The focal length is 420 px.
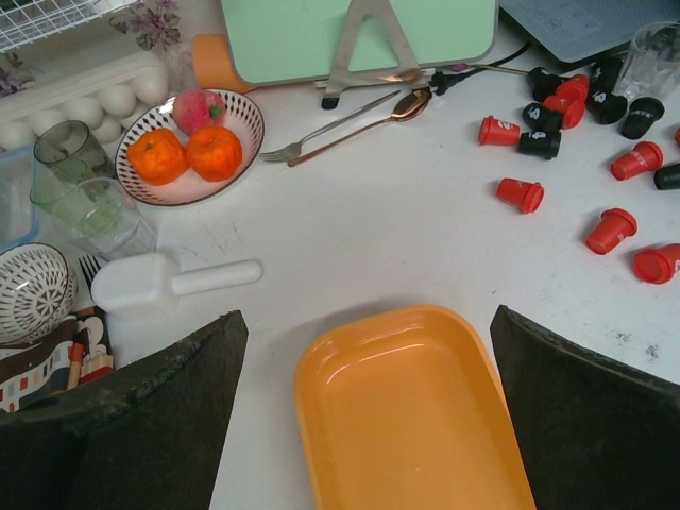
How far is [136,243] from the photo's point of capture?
18.93 inches

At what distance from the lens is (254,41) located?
1.781 ft

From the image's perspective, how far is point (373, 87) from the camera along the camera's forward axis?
59.8 centimetres

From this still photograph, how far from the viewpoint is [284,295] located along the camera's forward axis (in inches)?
18.23

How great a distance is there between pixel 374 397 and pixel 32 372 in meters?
0.361

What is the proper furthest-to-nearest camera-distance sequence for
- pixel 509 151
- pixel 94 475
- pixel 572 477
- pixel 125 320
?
pixel 509 151 → pixel 125 320 → pixel 572 477 → pixel 94 475

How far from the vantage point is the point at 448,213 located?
483 millimetres

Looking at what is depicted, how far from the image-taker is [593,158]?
49.2 centimetres

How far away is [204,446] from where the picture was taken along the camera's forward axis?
10.5 centimetres

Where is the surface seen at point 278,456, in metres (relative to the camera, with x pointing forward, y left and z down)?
(0.385, 0.058, 0.186)

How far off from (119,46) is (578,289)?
66.2 cm

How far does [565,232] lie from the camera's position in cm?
45.2

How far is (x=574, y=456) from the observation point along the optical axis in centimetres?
8.9

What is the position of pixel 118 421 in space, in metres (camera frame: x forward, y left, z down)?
(0.068, 0.037, 0.027)

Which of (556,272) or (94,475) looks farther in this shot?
(556,272)

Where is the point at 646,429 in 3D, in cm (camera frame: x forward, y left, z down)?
(6.8, -5.1, 2.9)

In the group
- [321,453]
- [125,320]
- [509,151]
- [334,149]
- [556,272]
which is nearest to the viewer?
[321,453]

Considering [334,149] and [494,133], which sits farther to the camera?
[334,149]

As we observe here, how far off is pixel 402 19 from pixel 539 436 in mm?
535

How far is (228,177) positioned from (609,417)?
0.516m

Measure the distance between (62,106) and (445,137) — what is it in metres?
0.508

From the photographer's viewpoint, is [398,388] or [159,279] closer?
[398,388]

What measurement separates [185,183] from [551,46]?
19.94 inches
